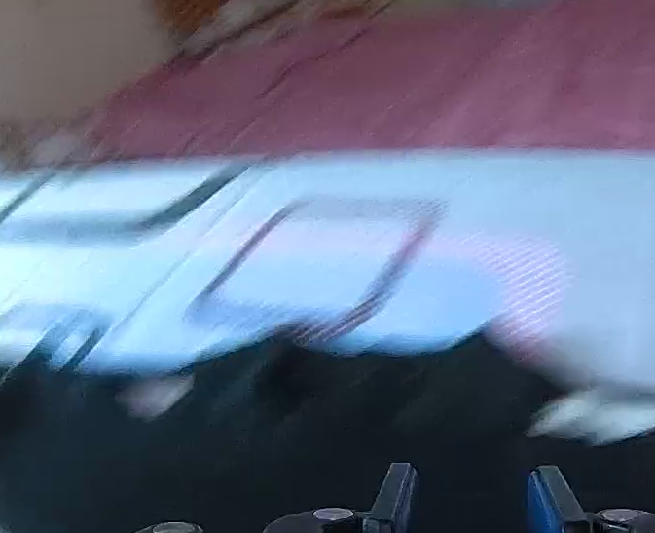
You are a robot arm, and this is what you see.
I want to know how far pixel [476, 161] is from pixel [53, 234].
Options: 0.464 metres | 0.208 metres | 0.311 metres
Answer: 0.311 metres
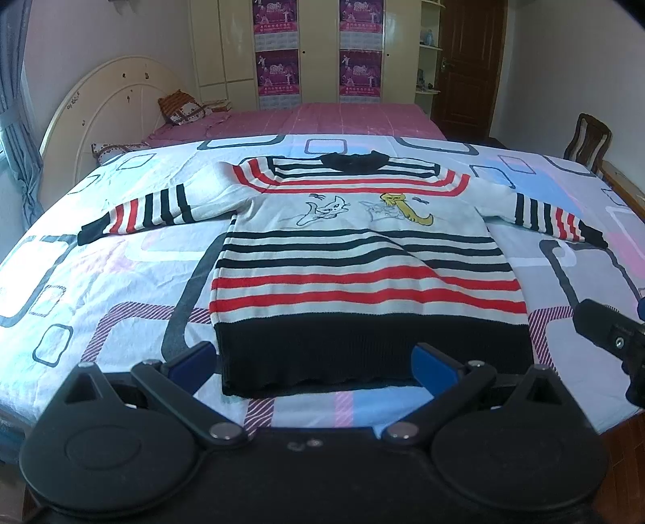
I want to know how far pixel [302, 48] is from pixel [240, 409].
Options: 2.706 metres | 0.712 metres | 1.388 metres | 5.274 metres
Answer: 2.706 metres
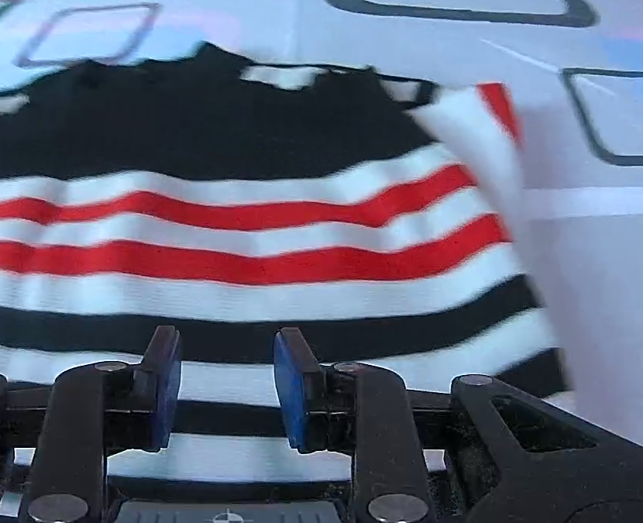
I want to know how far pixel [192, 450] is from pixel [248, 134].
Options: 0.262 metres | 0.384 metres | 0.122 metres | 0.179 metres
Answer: 0.179 metres
